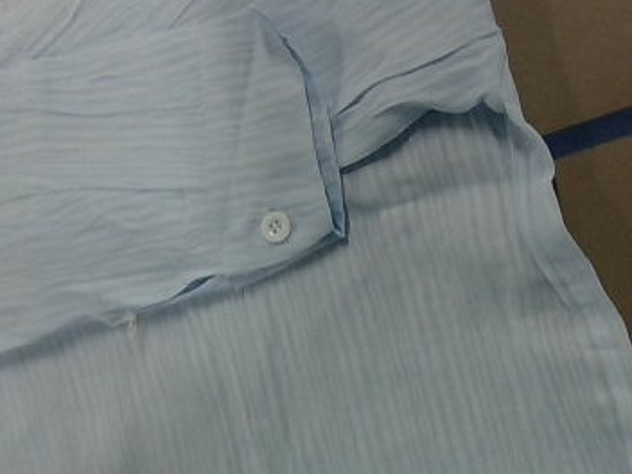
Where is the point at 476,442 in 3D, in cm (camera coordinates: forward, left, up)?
(31.2, -6.2, -7.9)

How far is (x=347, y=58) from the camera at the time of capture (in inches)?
13.34

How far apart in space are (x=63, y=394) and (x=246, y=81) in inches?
6.42

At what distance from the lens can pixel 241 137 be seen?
358 millimetres

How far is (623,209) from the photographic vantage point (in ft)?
0.974

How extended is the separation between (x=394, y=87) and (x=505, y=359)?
0.375ft

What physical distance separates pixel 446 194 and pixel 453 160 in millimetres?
13

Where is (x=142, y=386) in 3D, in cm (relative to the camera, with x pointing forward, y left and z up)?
(37.1, 7.5, -6.6)

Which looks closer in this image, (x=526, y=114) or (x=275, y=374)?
(x=526, y=114)

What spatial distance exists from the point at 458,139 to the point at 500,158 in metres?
0.018

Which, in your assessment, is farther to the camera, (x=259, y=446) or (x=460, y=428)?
(x=259, y=446)

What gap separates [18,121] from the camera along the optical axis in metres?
0.404

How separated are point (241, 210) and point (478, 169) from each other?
10.2 centimetres

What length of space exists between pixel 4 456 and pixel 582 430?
0.265 m

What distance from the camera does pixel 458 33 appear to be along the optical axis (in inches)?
12.21

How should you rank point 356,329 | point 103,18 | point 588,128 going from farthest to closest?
point 103,18 → point 356,329 → point 588,128

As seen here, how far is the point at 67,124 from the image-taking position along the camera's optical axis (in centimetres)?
39.3

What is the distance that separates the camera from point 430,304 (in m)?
0.322

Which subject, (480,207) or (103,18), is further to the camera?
(103,18)

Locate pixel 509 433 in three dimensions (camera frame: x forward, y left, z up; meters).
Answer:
(0.307, -0.073, -0.075)

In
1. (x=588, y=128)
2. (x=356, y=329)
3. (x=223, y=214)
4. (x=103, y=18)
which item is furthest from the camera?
(x=103, y=18)

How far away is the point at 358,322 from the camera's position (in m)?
0.333

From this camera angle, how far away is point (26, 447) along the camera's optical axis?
1.293ft
